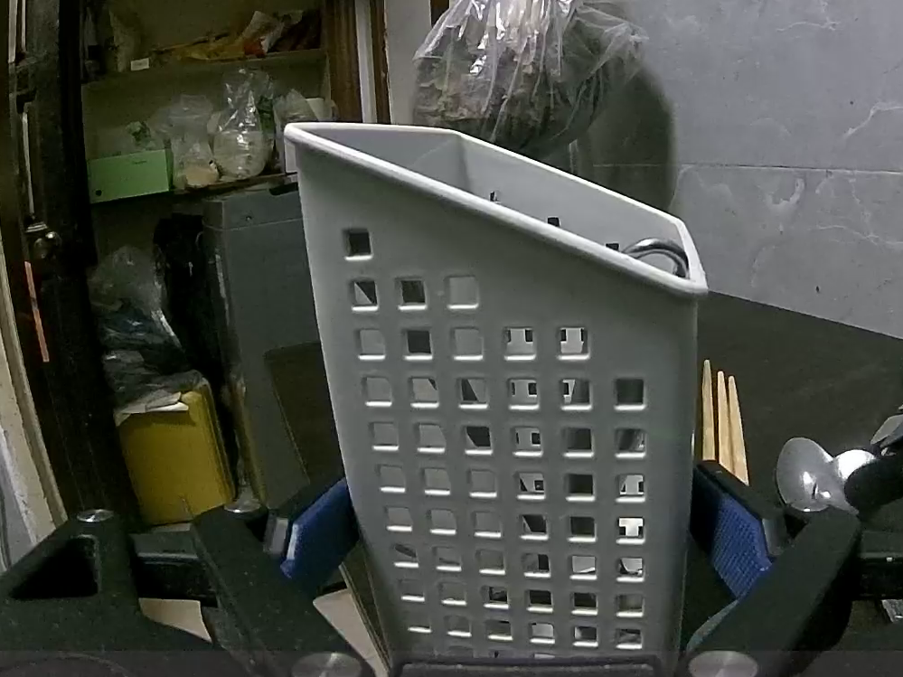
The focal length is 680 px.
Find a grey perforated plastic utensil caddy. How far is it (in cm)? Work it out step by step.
Position in the image: (511, 413)
Edge pixels: (330, 393), (695, 391)
Size in pixels = √((695 − 330)² + (393 − 391)²) = 365 px
True size ≈ 6.9 cm
Distance = focal length × true size ÷ size in pixels = 680 × 6.9 ÷ 365 = 12.9 cm
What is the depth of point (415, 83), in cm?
67.3
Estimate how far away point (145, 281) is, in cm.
167.0
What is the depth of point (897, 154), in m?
0.513
